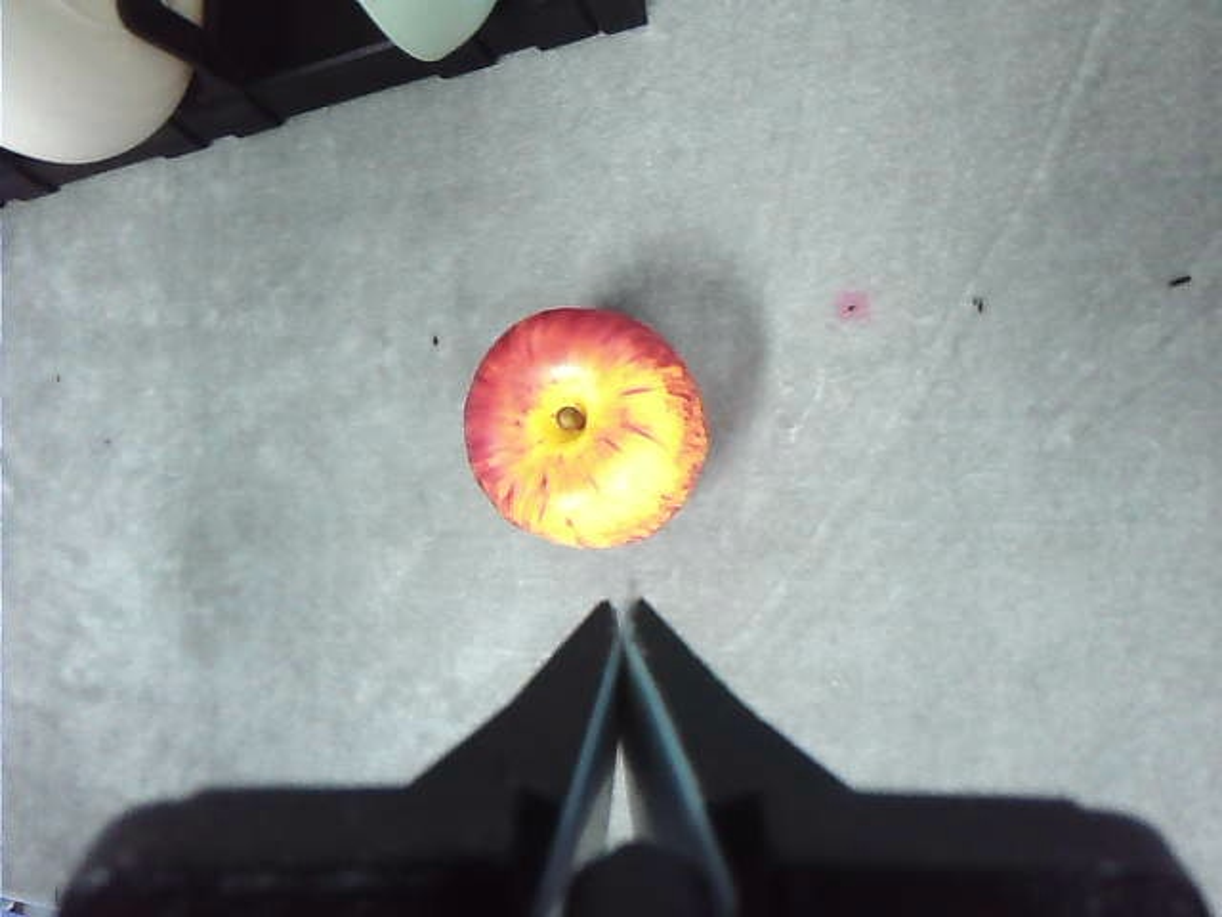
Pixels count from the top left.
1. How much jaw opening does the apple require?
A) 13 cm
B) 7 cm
B
